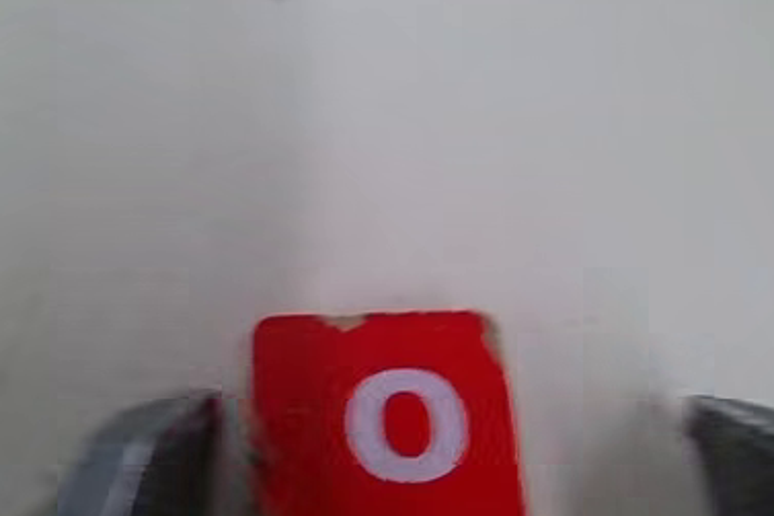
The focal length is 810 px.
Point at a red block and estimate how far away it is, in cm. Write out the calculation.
Position in the image: (382, 426)
Opposite edges: (258, 448), (514, 436)
Size in the image = √((514 − 258)² + (448 − 436)²) = 256 px
Physical size ≈ 3.0 cm
Distance from the camera = focal length × physical size ÷ size in the image = 810 × 3.0 ÷ 256 = 9.5 cm
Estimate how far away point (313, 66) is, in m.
0.130
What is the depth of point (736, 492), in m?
0.085
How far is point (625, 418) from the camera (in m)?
0.107
